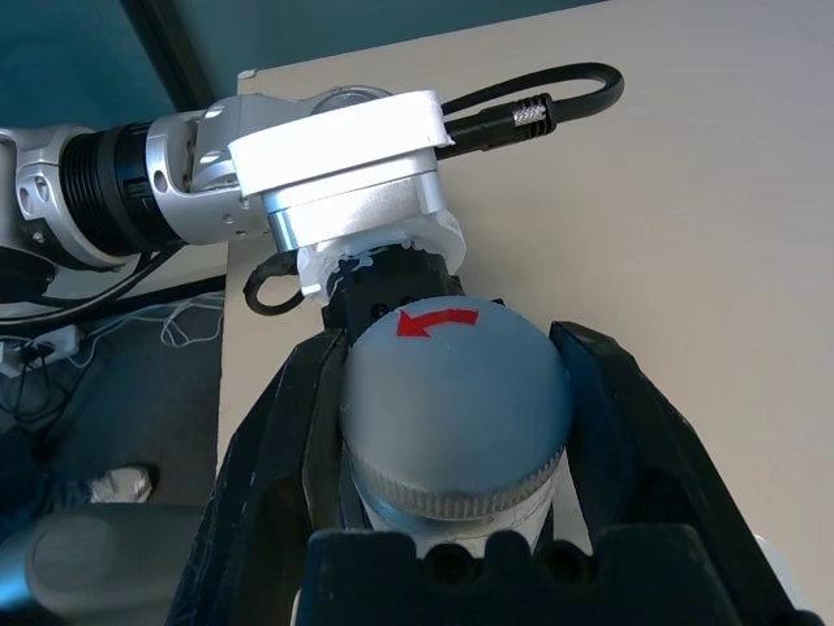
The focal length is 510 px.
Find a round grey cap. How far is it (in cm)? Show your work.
Location: (456, 398)
Edges: (342, 407), (570, 407)
Apparent size = 570 - 342 = 228 px
True size ≈ 4.6 cm
Depth = focal length × true size / apparent size = 510 × 4.6 / 228 = 10.3 cm
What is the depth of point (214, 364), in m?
1.11
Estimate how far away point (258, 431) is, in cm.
8.6
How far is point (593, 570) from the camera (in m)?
0.06
